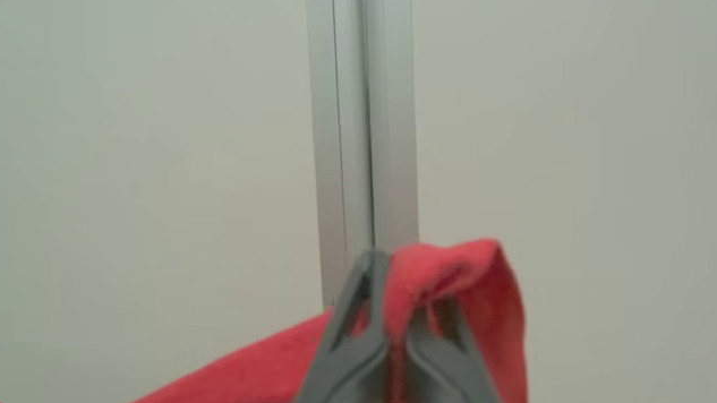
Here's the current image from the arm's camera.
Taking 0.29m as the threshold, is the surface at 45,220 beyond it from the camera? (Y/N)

Y

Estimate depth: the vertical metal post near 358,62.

0.39m

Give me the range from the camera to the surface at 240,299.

0.43m

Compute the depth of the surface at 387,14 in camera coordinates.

0.38m

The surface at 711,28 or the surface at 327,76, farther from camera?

the surface at 327,76

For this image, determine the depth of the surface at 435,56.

0.37m

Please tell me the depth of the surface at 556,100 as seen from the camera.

0.35m

